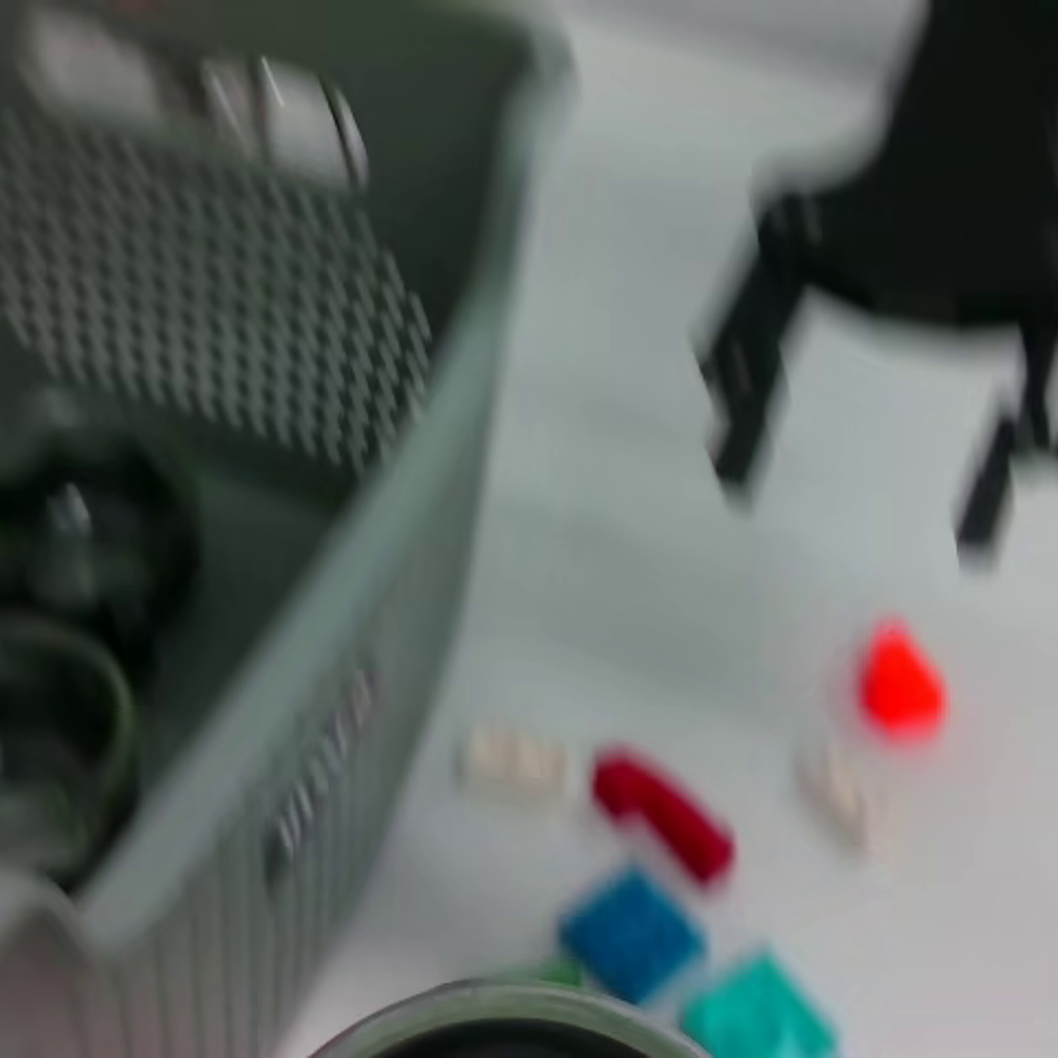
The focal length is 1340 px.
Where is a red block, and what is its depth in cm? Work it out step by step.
Location: (902, 688)
Edges: (902, 627), (902, 739)
Size in the image = 739 - 627 = 112 px
True size ≈ 4.0 cm
Distance = focal length * true size / size in the image = 1340 * 4.0 / 112 = 47.9 cm
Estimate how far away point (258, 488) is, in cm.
49.3
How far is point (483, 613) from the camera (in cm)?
47.1
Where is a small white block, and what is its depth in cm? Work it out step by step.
Location: (505, 761)
Edges: (461, 751), (566, 778)
Size in the image = sqrt((566 - 461)^2 + (778 - 751)^2) = 108 px
True size ≈ 3.3 cm
Distance = focal length * true size / size in the image = 1340 * 3.3 / 108 = 40.9 cm
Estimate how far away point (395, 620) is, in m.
0.319
